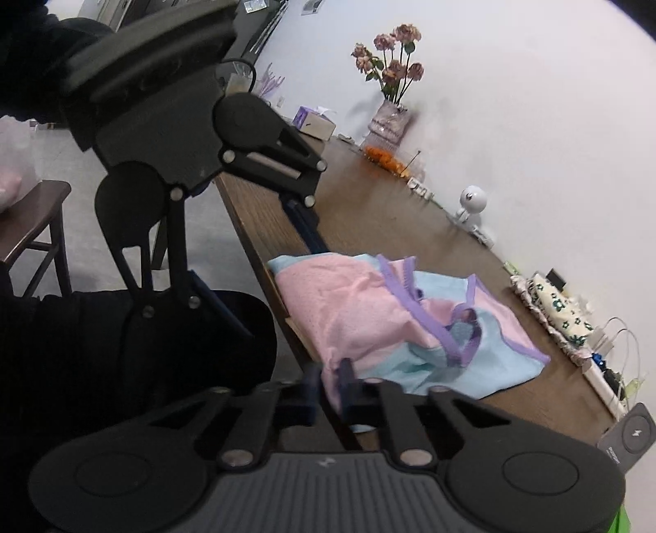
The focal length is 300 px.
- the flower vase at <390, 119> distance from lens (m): 0.96
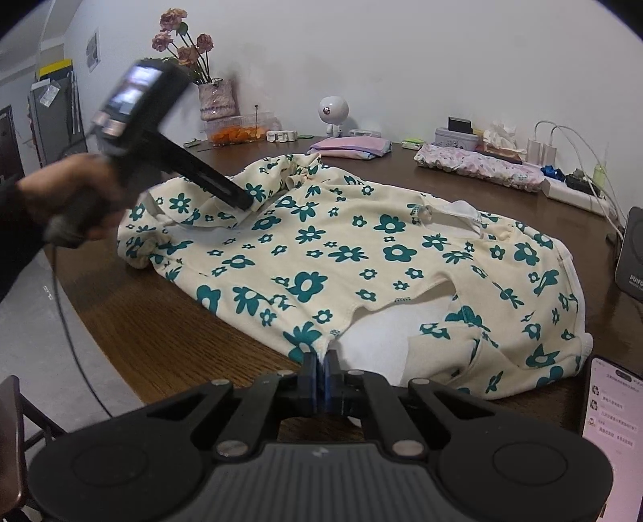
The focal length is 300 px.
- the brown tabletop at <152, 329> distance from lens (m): 0.20
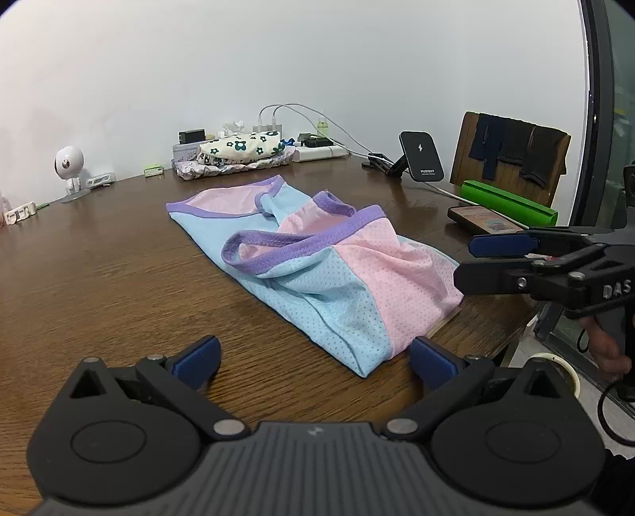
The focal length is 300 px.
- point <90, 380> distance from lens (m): 0.07
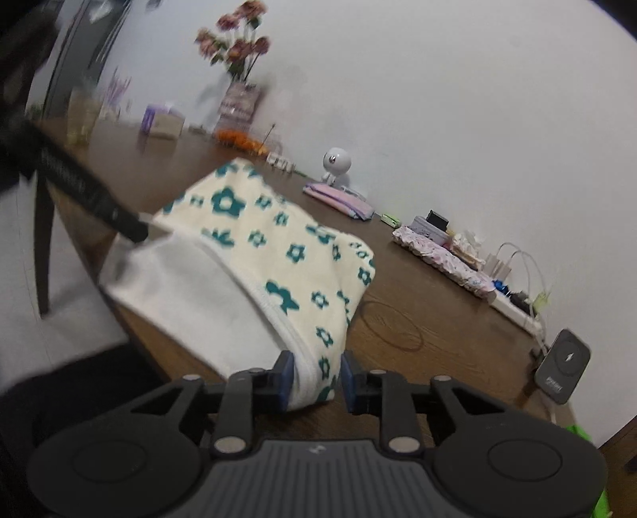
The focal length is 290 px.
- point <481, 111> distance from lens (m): 0.59
